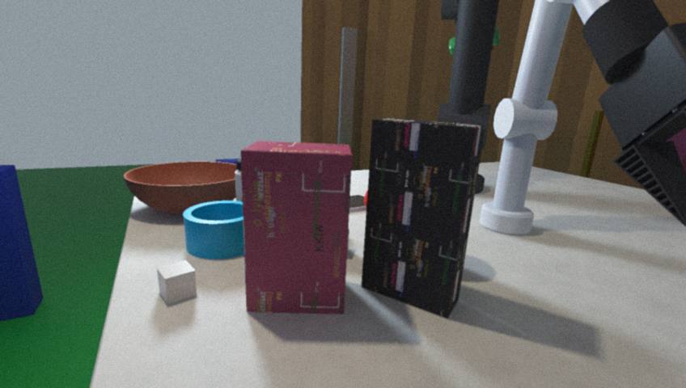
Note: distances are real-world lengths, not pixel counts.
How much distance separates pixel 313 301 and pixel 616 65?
1.180 feet

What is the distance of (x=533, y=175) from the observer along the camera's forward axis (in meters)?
1.059

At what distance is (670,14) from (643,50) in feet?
7.922

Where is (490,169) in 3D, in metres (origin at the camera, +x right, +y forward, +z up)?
(0.482, 1.119, 0.081)

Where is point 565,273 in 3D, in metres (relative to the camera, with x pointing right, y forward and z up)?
(0.281, 0.434, -0.101)

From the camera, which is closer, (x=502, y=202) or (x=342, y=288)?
(x=342, y=288)

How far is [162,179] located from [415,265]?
1.743 ft

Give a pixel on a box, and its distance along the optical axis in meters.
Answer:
[295, 225], 0.305 meters

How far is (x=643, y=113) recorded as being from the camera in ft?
1.015

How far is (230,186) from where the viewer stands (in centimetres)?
56.0

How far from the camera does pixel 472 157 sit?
293 mm

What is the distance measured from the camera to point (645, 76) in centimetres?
30.3

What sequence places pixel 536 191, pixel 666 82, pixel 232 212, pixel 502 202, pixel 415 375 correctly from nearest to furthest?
pixel 415 375
pixel 666 82
pixel 232 212
pixel 502 202
pixel 536 191

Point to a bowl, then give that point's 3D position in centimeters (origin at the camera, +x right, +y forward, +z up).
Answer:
[182,175], at (-31.9, 68.1, 3.6)

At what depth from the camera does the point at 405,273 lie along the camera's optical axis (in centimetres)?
34.5

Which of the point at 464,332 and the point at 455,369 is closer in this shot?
the point at 455,369

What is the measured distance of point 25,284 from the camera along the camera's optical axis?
1.374 m

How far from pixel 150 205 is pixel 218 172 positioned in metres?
0.173

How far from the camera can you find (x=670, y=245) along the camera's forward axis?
1.784 ft
